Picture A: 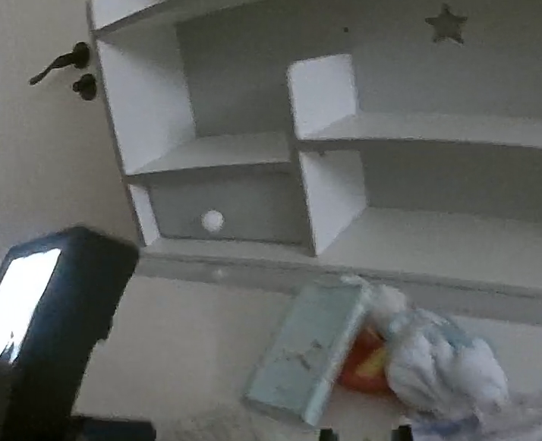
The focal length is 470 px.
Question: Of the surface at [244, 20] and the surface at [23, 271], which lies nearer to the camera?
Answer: The surface at [23, 271]

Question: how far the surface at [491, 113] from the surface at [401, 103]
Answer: 10.3 centimetres

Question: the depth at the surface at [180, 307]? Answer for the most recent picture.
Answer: 44.9 centimetres

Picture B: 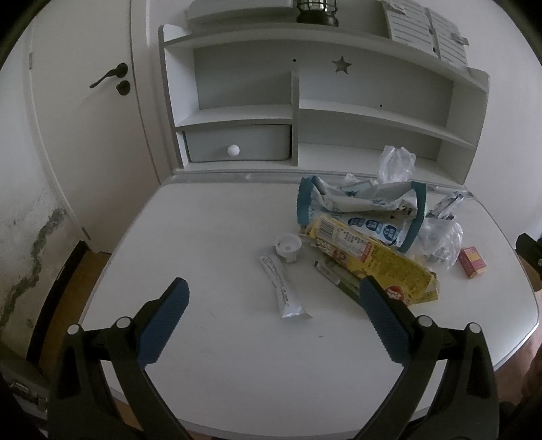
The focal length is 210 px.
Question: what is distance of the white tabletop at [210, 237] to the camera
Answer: 27.6 centimetres

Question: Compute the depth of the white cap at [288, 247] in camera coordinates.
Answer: 24.5 centimetres

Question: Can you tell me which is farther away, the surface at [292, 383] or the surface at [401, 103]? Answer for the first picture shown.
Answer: The surface at [401, 103]

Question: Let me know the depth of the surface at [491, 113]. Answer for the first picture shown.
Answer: 46.2 centimetres

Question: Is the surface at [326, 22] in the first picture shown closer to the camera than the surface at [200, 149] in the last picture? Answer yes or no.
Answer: No

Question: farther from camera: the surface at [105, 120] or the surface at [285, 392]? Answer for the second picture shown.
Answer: The surface at [105, 120]

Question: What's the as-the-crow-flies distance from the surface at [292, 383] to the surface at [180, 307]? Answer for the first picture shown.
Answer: 19.4 centimetres

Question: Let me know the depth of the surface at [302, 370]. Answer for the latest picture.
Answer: 14.8 centimetres

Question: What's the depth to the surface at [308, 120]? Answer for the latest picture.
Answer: 48.8 centimetres

